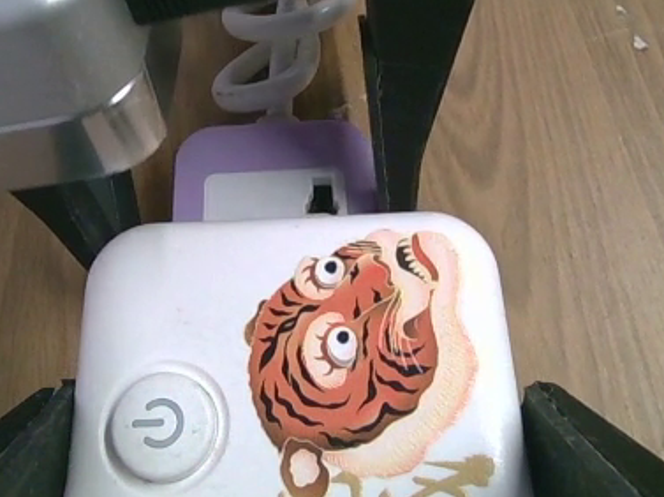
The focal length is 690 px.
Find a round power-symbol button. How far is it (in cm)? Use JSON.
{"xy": [164, 423], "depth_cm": 8.3}
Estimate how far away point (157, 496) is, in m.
0.080
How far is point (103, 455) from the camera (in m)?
0.083
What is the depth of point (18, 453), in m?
0.074
